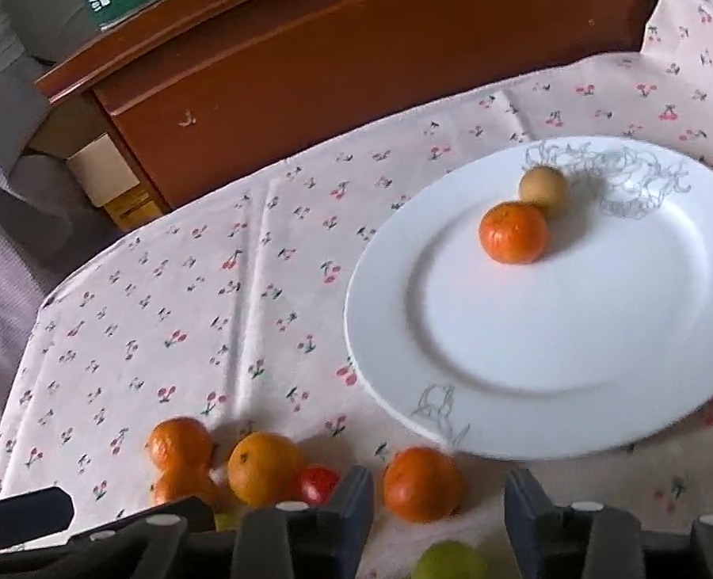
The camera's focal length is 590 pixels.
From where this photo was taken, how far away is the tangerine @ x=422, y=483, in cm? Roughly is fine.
About 20 centimetres from the camera.
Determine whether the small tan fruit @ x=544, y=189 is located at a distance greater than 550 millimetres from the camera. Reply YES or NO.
NO
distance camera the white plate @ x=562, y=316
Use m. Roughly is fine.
0.25 metres from the camera.
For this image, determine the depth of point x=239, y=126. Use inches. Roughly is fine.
Approximately 17 inches.
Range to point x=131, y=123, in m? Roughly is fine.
Approximately 0.44 metres.
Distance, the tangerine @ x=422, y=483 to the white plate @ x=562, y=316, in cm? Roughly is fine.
Roughly 10 centimetres.
